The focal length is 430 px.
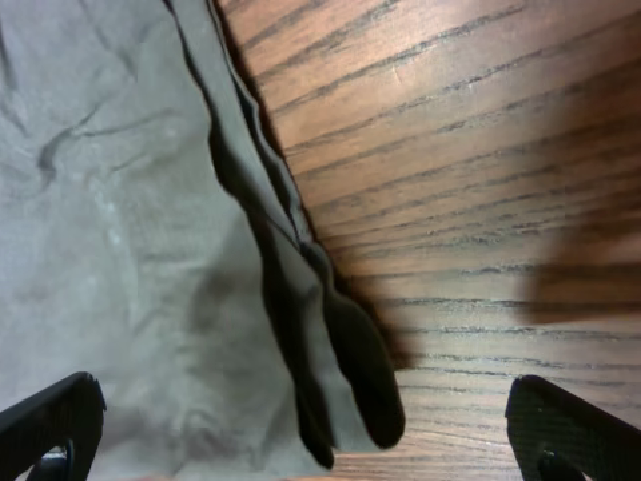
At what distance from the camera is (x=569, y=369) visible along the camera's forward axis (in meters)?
0.11

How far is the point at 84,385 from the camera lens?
0.09 metres

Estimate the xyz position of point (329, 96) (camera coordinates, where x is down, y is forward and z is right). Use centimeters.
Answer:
(-3.5, 10.7, 0.2)

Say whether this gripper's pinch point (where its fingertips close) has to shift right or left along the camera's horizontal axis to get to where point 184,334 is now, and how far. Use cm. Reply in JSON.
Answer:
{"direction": "left", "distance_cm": 4.6}

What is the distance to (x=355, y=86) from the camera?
10.3 cm

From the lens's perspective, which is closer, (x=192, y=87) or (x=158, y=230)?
(x=192, y=87)

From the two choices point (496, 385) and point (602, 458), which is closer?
point (602, 458)

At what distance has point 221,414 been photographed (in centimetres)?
16.7

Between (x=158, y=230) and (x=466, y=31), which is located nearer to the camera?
(x=466, y=31)

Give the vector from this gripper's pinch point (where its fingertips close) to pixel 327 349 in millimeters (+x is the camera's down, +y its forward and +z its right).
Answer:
(-1, 40, 6)

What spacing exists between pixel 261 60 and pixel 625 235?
0.09 meters

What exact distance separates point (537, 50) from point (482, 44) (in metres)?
0.01

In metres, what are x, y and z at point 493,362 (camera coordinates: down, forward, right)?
(0.033, 0.119, 0.047)

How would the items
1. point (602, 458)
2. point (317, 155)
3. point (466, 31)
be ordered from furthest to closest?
point (317, 155) → point (466, 31) → point (602, 458)

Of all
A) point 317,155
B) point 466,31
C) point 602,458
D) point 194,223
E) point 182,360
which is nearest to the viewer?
point 602,458

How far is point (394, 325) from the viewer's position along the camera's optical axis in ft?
0.42

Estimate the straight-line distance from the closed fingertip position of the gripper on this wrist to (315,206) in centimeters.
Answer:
5.1

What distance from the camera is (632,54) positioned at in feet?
0.27

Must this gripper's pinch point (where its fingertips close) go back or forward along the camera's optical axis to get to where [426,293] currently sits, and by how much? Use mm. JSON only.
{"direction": "forward", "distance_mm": 24}

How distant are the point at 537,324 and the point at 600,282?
18 mm

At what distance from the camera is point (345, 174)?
0.11 m

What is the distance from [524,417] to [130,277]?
0.440 feet

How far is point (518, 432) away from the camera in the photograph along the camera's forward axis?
0.09 metres

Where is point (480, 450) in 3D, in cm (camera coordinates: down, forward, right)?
(6.4, 13.4, 4.9)

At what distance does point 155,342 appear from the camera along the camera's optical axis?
16.6 centimetres

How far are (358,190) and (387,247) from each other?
0.057 feet

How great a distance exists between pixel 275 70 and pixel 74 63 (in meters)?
0.07
